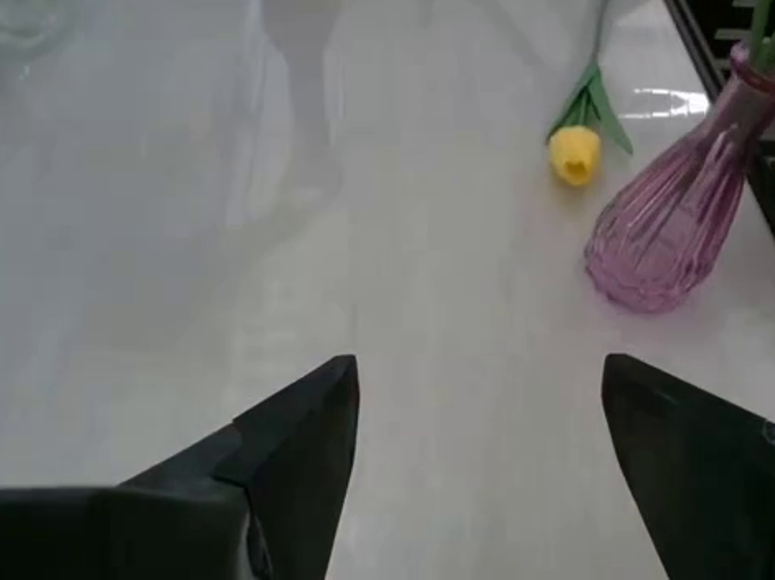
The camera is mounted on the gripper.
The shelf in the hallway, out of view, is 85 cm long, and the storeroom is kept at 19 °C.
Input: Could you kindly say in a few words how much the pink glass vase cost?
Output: Can't tell from the photo
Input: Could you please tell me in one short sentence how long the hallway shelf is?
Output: The hallway shelf is 85 cm long.
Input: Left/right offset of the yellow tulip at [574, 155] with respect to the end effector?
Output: 8.0 cm right
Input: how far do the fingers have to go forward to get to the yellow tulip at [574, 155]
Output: ~25.3 cm
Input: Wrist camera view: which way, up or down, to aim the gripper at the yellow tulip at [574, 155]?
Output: up
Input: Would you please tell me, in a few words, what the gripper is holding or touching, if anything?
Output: Nothing at all
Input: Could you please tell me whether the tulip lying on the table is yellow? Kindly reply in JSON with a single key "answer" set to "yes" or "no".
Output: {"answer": "yes"}
